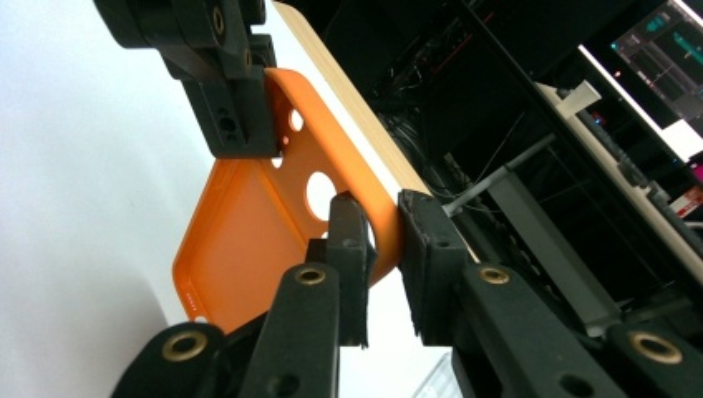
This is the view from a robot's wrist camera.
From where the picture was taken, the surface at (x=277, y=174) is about 127 mm away.
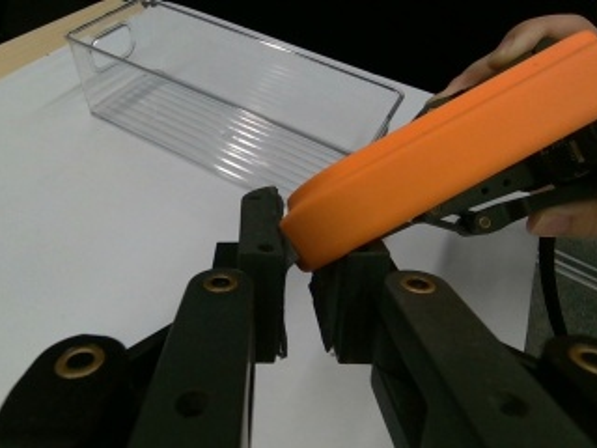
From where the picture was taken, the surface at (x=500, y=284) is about 311 mm away.
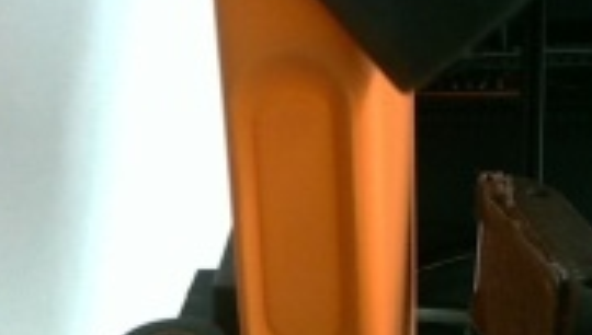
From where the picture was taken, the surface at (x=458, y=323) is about 1667 mm away.
